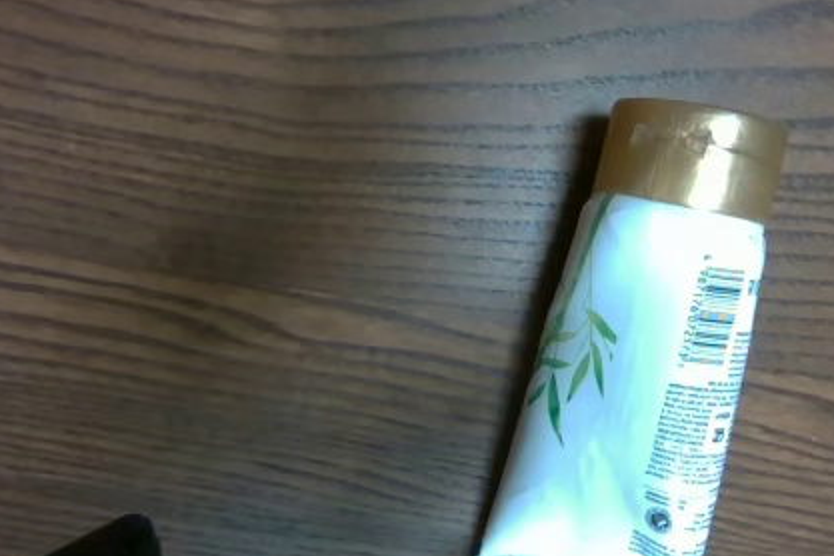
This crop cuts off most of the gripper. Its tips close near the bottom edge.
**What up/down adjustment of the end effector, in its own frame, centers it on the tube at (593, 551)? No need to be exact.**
7 cm down

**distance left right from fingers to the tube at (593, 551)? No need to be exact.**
3 cm right

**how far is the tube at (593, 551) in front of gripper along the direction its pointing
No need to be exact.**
roughly 7 cm

